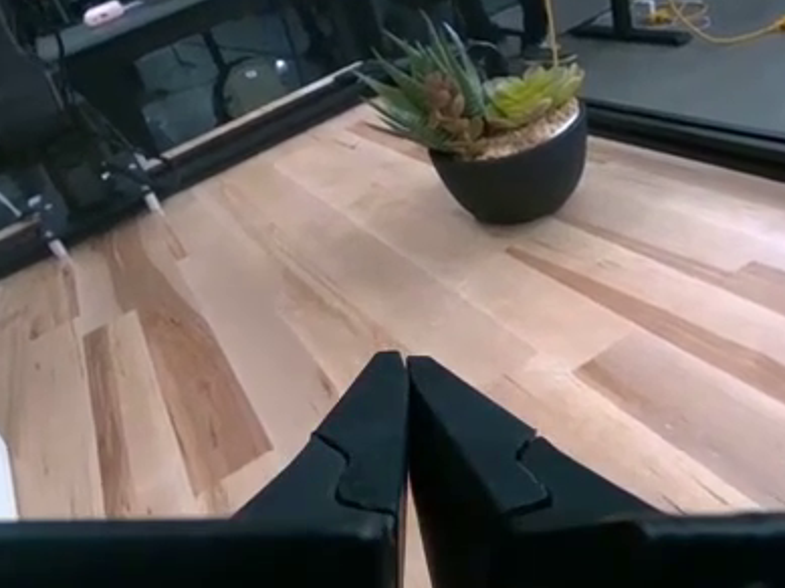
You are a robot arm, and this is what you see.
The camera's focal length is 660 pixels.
**How far away from the fingertips is the plant near [489, 120]? [centimetres] Leave out the unit.**
32.6

